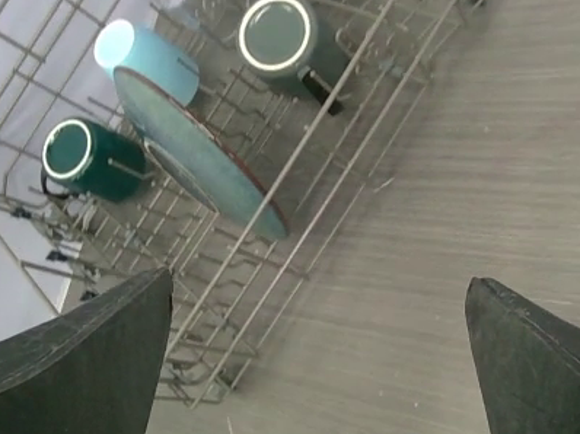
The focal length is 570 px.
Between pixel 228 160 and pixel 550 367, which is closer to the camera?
pixel 550 367

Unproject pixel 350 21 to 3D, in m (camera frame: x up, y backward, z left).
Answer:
(0.210, -0.611, -0.065)

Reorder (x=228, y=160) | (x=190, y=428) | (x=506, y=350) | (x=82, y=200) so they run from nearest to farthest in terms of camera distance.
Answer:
(x=506, y=350), (x=228, y=160), (x=190, y=428), (x=82, y=200)

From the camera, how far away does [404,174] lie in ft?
1.850

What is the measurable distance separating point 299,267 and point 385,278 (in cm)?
9.8

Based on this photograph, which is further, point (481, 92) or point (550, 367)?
point (481, 92)

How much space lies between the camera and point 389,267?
1.777 ft

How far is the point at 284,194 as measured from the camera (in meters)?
0.628

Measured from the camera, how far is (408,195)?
55.4cm

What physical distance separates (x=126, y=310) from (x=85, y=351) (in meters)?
0.019

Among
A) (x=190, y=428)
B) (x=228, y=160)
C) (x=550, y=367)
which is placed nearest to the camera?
(x=550, y=367)

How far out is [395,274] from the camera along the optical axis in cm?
53.7

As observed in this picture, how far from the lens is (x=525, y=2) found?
55.0 cm

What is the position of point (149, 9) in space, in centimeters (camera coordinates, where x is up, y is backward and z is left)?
(31.9, -89.3, 21.5)

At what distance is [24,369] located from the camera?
3.38 inches

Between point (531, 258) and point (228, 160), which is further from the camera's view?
point (531, 258)

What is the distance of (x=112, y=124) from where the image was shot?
815 mm

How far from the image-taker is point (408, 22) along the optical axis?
0.610 meters

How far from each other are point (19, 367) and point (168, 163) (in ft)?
1.430

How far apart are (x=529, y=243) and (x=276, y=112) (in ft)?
1.046

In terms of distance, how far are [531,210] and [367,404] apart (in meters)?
0.226

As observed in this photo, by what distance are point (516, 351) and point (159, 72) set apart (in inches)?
24.05

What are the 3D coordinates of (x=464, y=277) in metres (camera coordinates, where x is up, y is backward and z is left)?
(-0.054, -0.501, -0.156)
